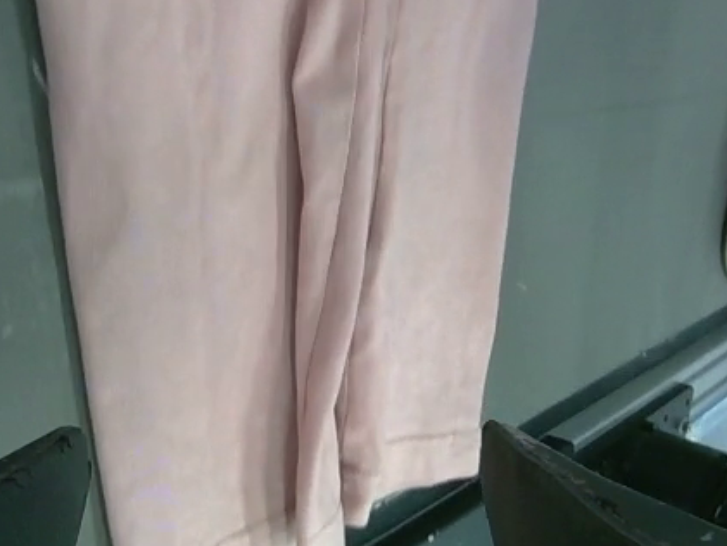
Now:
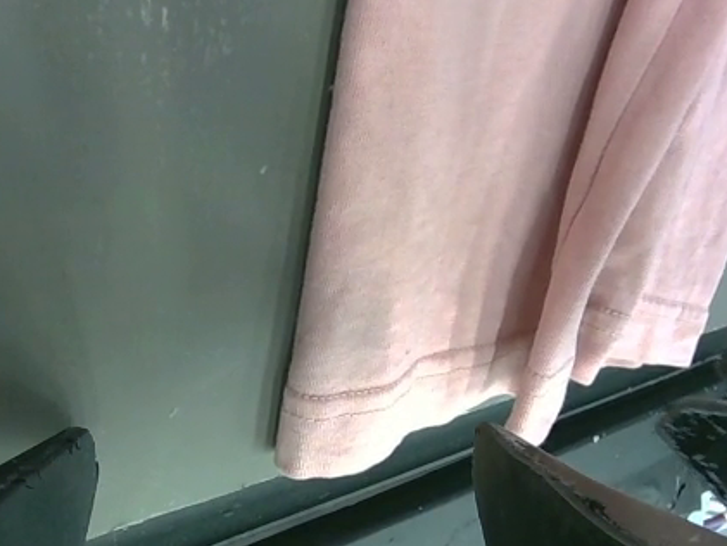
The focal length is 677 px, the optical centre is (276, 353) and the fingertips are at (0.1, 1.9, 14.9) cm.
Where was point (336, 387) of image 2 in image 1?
out of view
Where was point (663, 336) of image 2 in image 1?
[443, 460]
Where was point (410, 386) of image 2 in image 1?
out of view
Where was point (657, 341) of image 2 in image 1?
[438, 465]
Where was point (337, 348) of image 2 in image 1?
out of view
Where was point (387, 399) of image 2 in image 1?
out of view
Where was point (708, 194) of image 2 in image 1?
[444, 353]
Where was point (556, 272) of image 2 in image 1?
[301, 462]
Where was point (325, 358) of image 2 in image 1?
out of view
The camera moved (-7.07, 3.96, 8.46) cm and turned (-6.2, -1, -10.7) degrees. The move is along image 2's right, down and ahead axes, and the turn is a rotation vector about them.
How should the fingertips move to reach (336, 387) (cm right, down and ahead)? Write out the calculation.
Same point in image 1: out of view, so can't triangulate
Depth ≈ 17.3 cm
Right of the camera = (x - centre x) * depth / focal length = (336 - 276) * 17.3 / 677 = 1.5 cm
Down from the camera = (y - centre y) * depth / focal length = (387 - 353) * 17.3 / 677 = 0.9 cm
From the fingertips = (right, down, depth) - fingertips = (1.5, 0.9, 17.3) - (0.1, 1.9, 14.9) = (1.4, -1.0, 2.4) cm
If I closed now, would that point be between the fingertips? no
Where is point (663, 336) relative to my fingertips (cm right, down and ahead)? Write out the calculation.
Same point in image 1: (443, 460)
Lens distortion: small
Without the rotation = (443, 460) rotated by (6.2, 1, 10.7) degrees = (437, 416)
Disparity in x = 437 - 663 = -226 px
Pixels from centre = 437 - 276 = 161 px
Depth = (focal length * move right - pixels from centre * move ahead) / disparity = (677 * (-7.07) - 161 * 8.46) / (-226) = (-4786.39 - 1362.06) / (-226) = -6148.45 / (-226) = 27.2 cm
Right of the camera ≈ 15.7 cm
Down from the camera ≈ -0.7 cm
From the fingertips = (right, down, depth) - fingertips = (15.7, -0.7, 27.2) - (0.1, 1.9, 14.9) = (15.6, -2.6, 12.3) cm
If I closed now, would that point be between the fingertips? no
